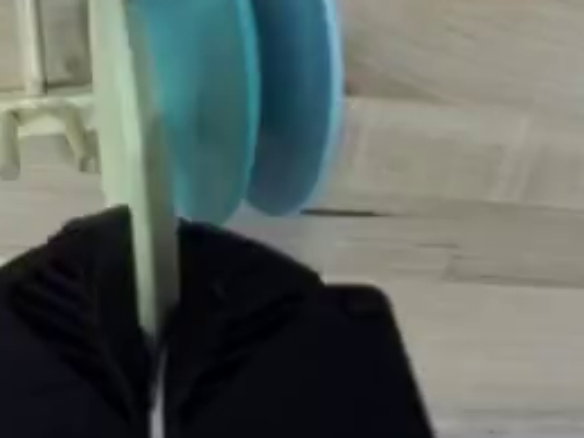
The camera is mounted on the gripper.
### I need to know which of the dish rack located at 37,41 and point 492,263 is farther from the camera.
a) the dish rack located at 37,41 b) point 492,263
b) point 492,263

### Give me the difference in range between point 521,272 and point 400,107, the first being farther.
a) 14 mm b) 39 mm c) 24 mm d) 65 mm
d) 65 mm

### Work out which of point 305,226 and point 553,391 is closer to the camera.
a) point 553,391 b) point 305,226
b) point 305,226

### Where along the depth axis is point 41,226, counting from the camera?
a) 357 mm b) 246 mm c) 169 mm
a) 357 mm

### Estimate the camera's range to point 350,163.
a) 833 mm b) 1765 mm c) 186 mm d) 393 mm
d) 393 mm

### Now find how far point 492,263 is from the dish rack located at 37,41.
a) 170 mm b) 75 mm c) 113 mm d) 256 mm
d) 256 mm

